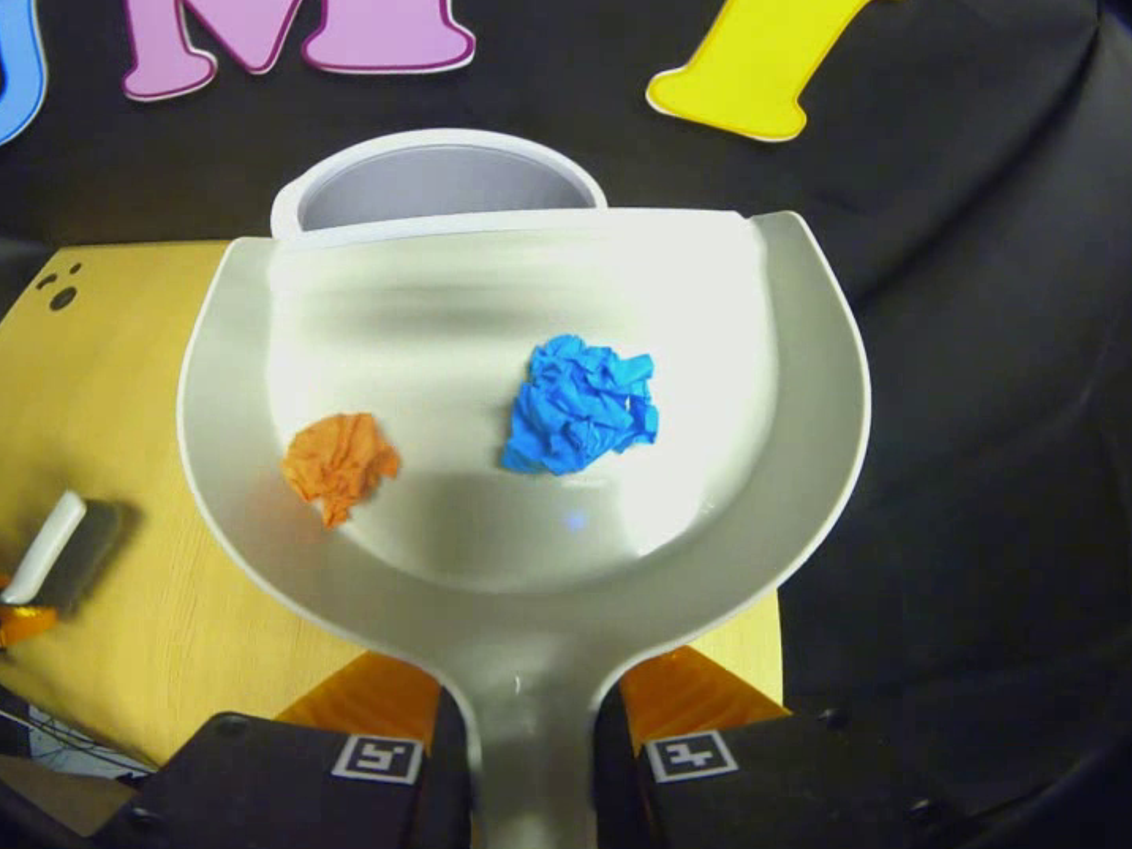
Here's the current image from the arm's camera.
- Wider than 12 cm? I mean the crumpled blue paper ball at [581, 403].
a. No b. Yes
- a
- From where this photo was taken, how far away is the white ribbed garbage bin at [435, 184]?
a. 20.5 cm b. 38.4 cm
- b
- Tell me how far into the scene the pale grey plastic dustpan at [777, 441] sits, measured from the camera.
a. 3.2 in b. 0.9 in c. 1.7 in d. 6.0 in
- d
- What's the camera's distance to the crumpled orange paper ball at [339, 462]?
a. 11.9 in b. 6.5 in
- b
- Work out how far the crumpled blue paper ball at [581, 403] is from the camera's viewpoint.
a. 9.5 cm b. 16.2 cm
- b
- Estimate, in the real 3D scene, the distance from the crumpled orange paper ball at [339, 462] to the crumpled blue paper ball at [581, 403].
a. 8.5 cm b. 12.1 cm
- a
